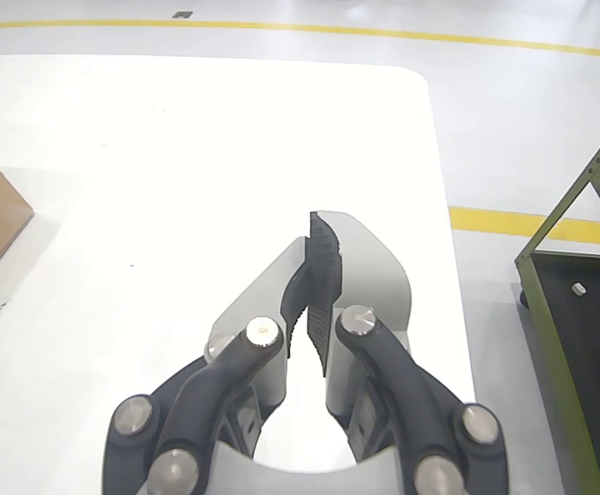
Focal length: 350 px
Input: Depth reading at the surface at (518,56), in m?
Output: 1.841
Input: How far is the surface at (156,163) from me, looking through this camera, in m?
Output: 0.410
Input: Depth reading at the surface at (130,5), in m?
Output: 2.381
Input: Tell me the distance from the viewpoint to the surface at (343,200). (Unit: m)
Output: 0.366
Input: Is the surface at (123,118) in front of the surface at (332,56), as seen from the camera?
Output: Yes
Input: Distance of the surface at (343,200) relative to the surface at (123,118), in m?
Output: 0.321
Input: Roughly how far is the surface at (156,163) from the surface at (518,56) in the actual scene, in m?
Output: 2.215
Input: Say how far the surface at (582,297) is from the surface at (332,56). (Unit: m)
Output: 1.639
